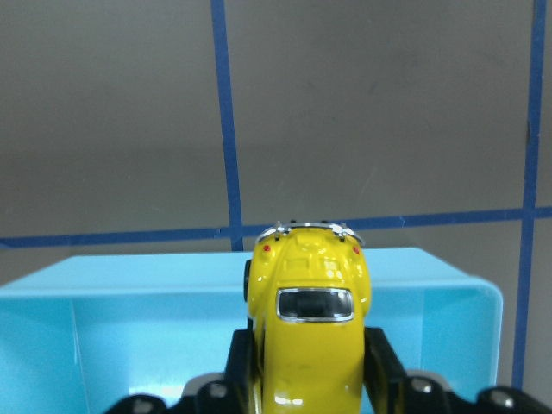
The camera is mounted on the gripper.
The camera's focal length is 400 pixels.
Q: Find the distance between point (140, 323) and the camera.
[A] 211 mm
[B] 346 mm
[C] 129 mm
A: B
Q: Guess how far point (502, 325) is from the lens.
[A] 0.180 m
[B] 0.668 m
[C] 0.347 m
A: C
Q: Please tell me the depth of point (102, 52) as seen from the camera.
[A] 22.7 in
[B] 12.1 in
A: B
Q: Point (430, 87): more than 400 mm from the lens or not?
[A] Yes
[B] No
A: B
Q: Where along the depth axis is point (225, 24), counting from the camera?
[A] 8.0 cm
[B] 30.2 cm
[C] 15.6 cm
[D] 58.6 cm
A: B
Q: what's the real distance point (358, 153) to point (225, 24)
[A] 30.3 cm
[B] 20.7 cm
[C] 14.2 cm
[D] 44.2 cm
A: C
